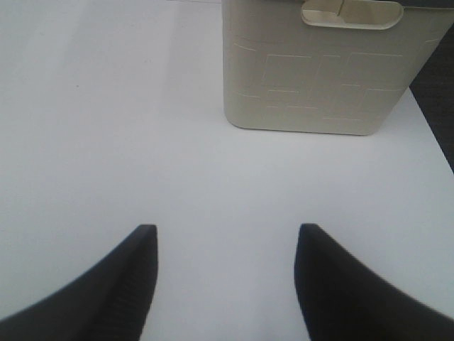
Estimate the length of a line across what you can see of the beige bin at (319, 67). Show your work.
True size ≈ 19.9 cm
Edge pixels: (223, 67), (421, 67)
Size in pixels = 421 - 223 = 198 px
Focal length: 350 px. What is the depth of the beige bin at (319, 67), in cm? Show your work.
Depth = focal length · true size / size in pixels = 350 · 19.9 / 198 = 35.2 cm
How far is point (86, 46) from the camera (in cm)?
53.5
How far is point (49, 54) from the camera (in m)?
0.52
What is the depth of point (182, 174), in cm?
41.0
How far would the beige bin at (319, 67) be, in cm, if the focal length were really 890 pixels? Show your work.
Depth = focal length · true size / size in pixels = 890 · 19.9 / 198 = 89.4 cm
